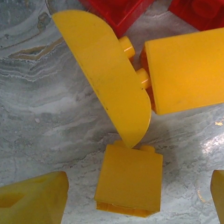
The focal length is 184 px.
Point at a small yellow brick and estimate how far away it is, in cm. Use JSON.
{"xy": [129, 179], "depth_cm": 9.5}
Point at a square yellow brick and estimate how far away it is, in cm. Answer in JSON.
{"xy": [192, 69], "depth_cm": 7.8}
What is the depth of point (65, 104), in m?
0.108
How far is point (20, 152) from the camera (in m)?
0.111
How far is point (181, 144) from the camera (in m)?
0.114
